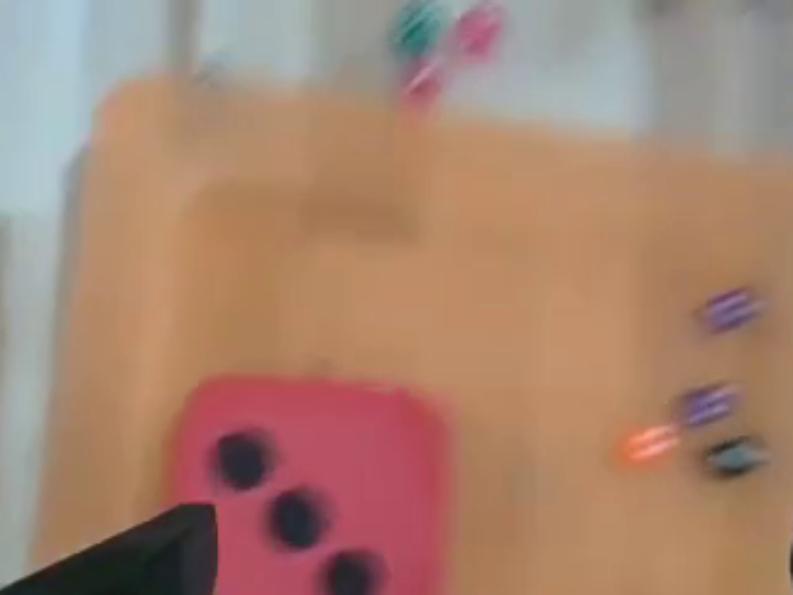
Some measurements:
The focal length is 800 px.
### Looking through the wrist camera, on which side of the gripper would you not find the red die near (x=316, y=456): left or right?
Right

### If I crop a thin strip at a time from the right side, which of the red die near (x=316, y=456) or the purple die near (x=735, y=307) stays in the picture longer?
The red die

